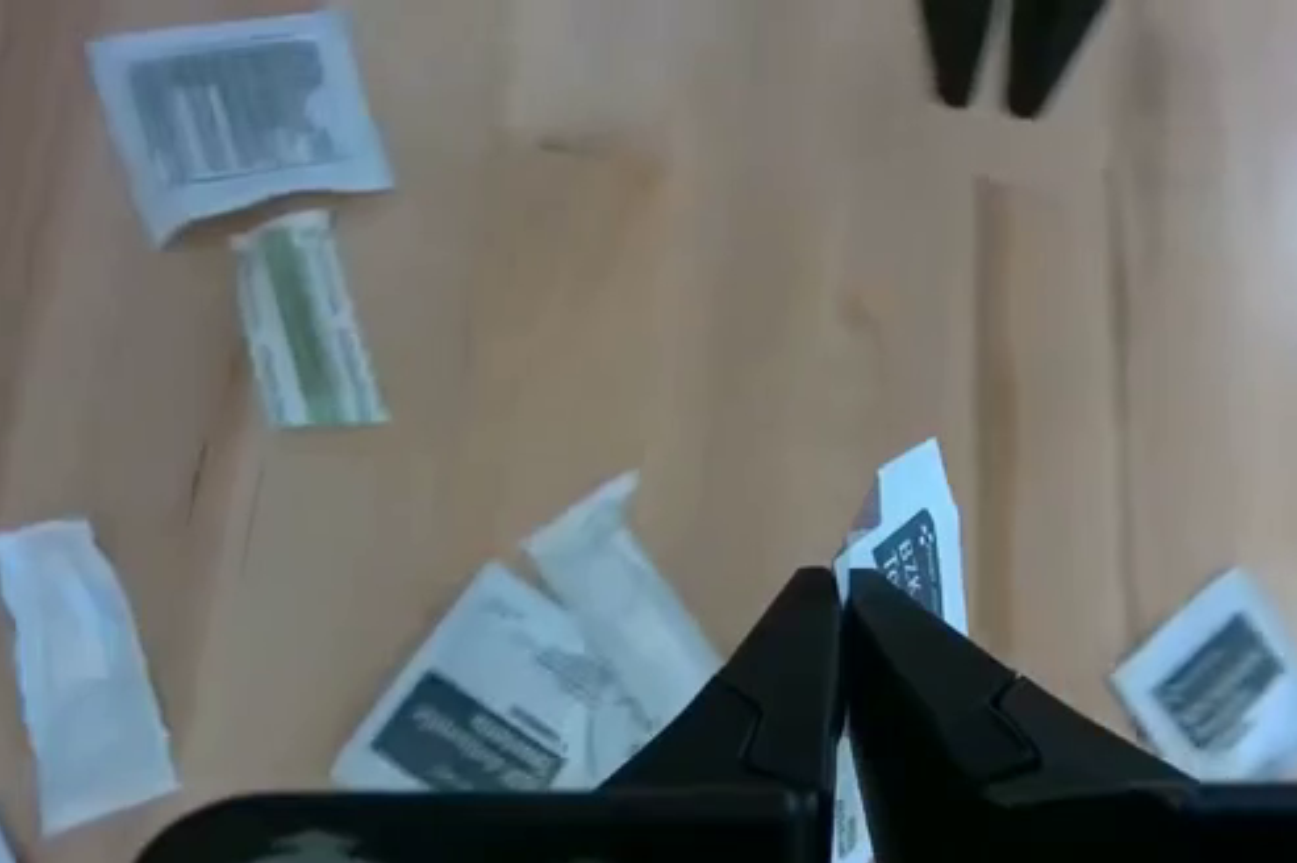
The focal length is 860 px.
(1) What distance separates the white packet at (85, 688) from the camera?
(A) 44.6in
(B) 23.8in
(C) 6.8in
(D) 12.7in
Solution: (C)
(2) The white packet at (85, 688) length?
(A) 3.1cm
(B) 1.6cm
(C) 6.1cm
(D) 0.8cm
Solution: (C)
